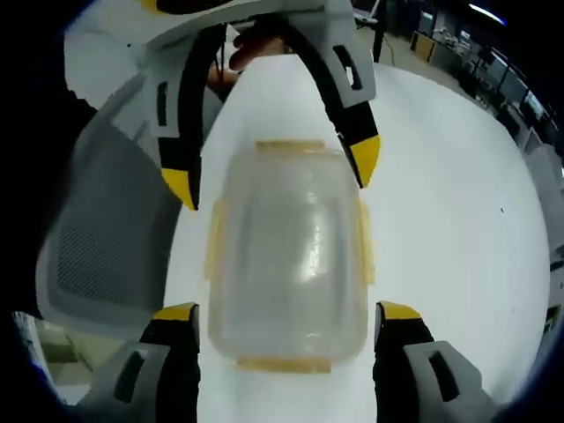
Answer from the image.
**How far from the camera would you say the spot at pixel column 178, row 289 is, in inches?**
7.4

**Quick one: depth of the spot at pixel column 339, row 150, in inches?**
9.4

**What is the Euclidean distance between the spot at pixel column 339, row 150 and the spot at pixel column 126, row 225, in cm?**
30.0

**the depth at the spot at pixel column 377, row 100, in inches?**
11.3

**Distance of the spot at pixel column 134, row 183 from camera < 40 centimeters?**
yes

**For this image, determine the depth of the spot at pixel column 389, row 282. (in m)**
0.171

